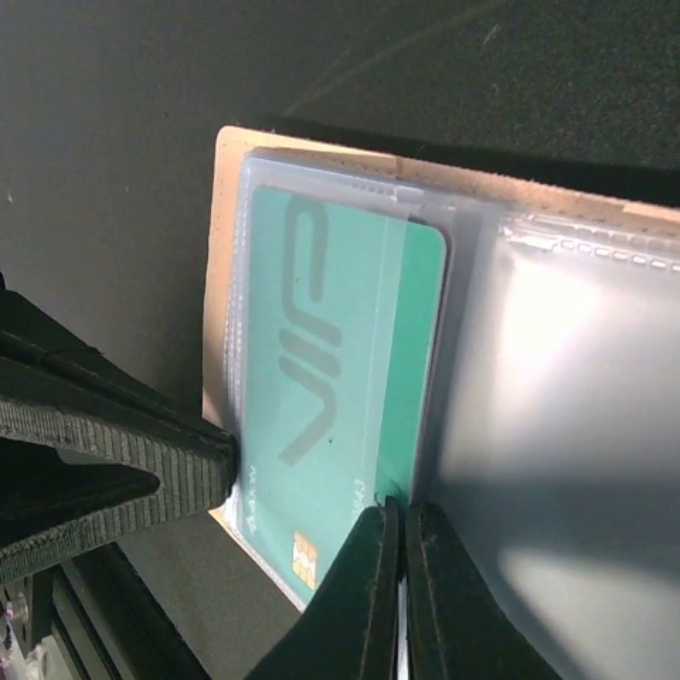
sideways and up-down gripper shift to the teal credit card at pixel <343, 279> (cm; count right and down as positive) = -1.1, -3.7
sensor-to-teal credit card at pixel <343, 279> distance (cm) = 10.2
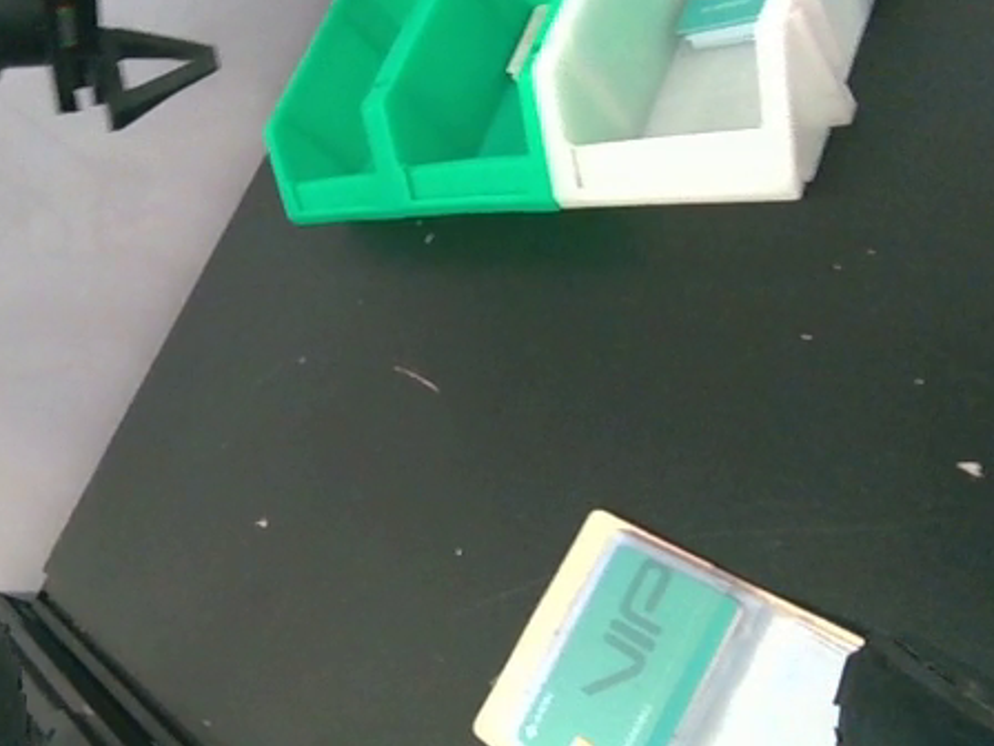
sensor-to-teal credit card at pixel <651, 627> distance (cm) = 31.9
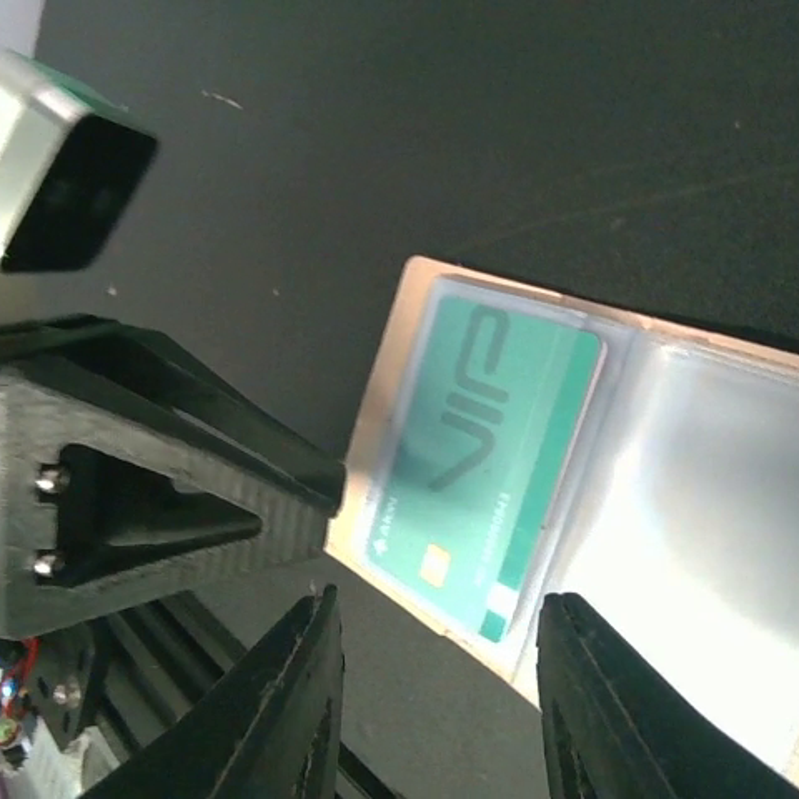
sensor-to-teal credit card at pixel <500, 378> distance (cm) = 18.1
